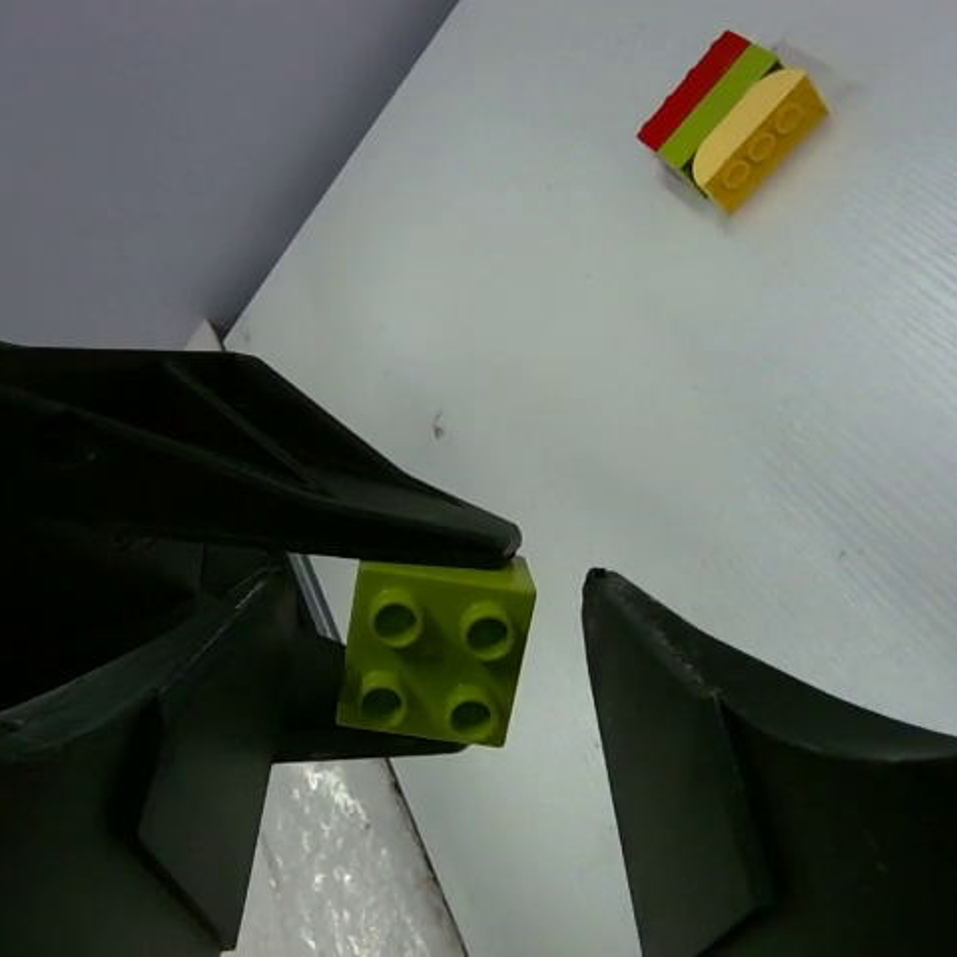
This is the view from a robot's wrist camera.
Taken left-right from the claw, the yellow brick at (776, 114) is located fifteen centimetres to the right.
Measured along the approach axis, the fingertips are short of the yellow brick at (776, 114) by twenty-eight centimetres.
